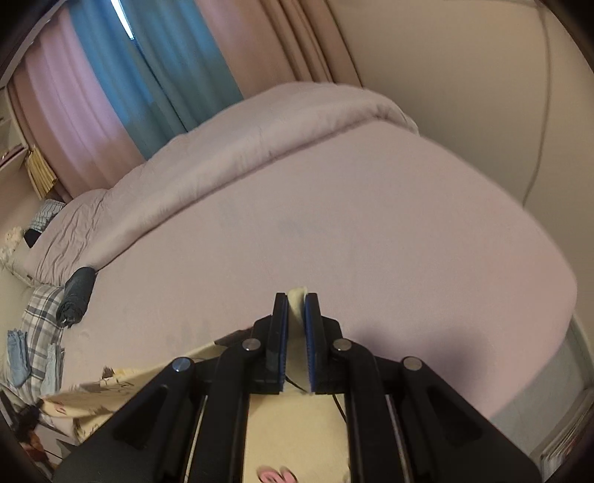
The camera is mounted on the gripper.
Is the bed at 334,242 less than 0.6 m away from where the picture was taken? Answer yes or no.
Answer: Yes.
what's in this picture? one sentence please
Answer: a black gripper is pinching some cream-coloured fabric in front of a bed, with folded clothes off to the left and curtains behind.
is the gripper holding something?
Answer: yes, it's got a bit of pale fabric between its fingers.
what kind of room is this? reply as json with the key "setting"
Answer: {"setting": "bedroom"}
